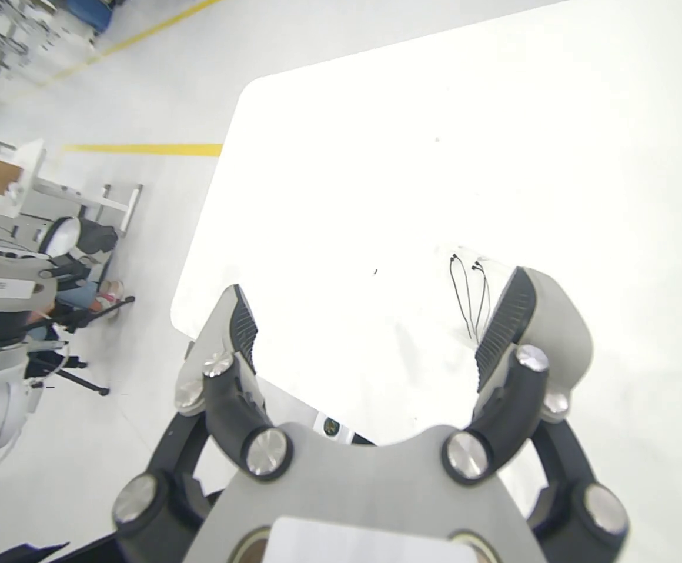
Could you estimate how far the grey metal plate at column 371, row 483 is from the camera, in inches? 2.1in
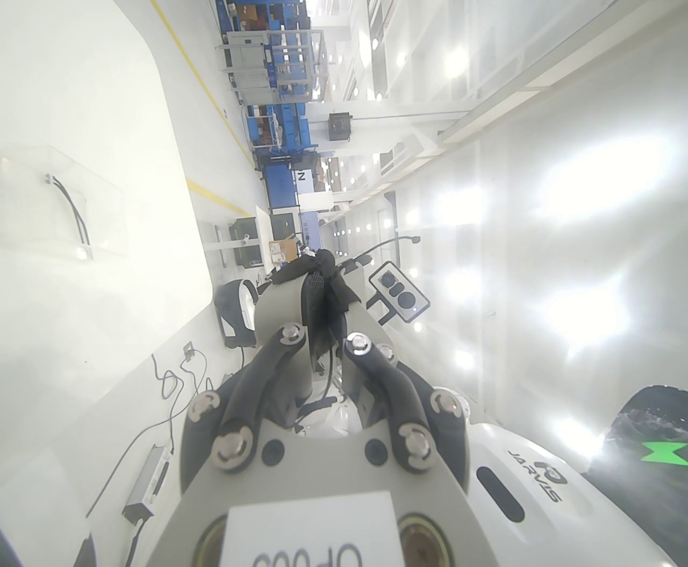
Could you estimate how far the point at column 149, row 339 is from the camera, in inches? 15.0in
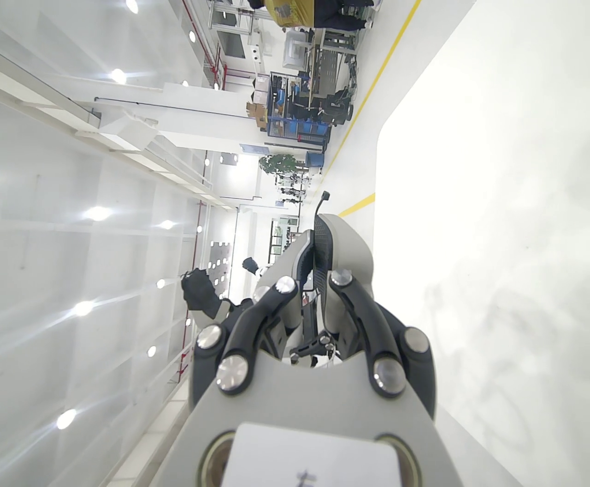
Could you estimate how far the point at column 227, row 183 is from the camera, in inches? 286.2in
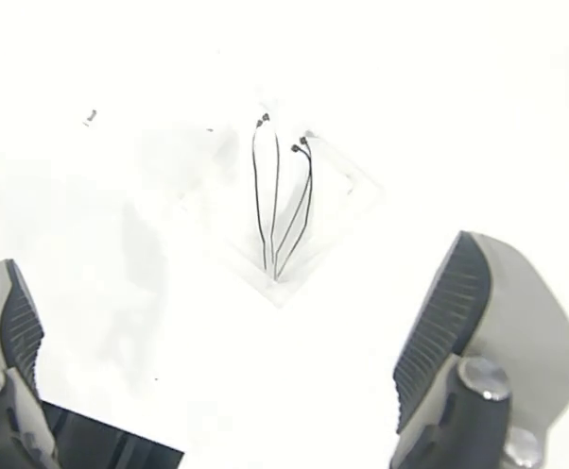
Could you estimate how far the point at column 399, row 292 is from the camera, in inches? 11.9in
